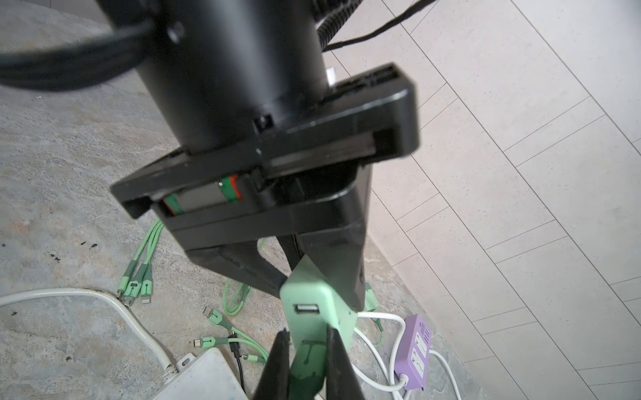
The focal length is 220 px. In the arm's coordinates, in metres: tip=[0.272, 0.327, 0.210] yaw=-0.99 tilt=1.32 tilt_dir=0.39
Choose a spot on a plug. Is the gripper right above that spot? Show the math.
Plug: at (307, 360)
Going straight down, the gripper lands at: (306, 344)
Gap right in the image ≈ -0.010 m
Gap up in the image ≈ -0.010 m
Image right, in the arm's axes = (cos(yaw), sin(yaw)) = (cos(-0.99), sin(-0.99)) = (0.549, -0.836)
Image up, in the arm's axes = (-sin(yaw), cos(yaw)) = (0.836, 0.549)
Move = gap right * image right + gap up * image up = -0.010 * (0.549, -0.836) + (-0.010) * (0.836, 0.549) = (-0.014, 0.003) m
Goal = tip + move = (0.272, 0.327) + (-0.014, 0.003) = (0.258, 0.330) m
Length of the move = sqrt((-0.014)^2 + 0.003^2) = 0.014 m
Lined up (within 0.02 m)? 0.014 < 0.02, so yes
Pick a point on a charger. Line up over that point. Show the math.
Charger: at (312, 304)
Going straight down, the gripper lands at: (306, 344)
Gap right in the image ≈ -0.004 m
Gap up in the image ≈ 0.011 m
Image right, in the arm's axes = (cos(yaw), sin(yaw)) = (cos(-0.99), sin(-0.99)) = (0.549, -0.836)
Image up, in the arm's axes = (-sin(yaw), cos(yaw)) = (0.836, 0.549)
Move = gap right * image right + gap up * image up = -0.004 * (0.549, -0.836) + 0.011 * (0.836, 0.549) = (0.007, 0.009) m
Goal = tip + move = (0.272, 0.327) + (0.007, 0.009) = (0.279, 0.336) m
Length of the move = sqrt(0.007^2 + 0.009^2) = 0.011 m
Lined up before moving (within 0.02 m)? 0.011 < 0.02, so yes
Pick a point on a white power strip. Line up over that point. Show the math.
White power strip: at (204, 377)
Going straight down, the gripper lands at: (306, 344)
Gap right in the image ≈ 0.011 m (measured parallel to the ground, though from here the point appears left of the landing spot)
Gap up in the image ≈ 0.017 m (measured parallel to the ground, though from here the point appears below the landing spot)
Image right, in the arm's axes = (cos(yaw), sin(yaw)) = (cos(-0.99), sin(-0.99)) = (0.549, -0.836)
Image up, in the arm's axes = (-sin(yaw), cos(yaw)) = (0.836, 0.549)
Move = gap right * image right + gap up * image up = 0.011 * (0.549, -0.836) + 0.017 * (0.836, 0.549) = (0.020, 0.000) m
Goal = tip + move = (0.272, 0.327) + (0.020, 0.000) = (0.292, 0.327) m
Length of the move = sqrt(0.020^2 + 0.000^2) = 0.02000 m
Lined up before moving (within 0.02 m)? 0.02000 >= 0.02, so no
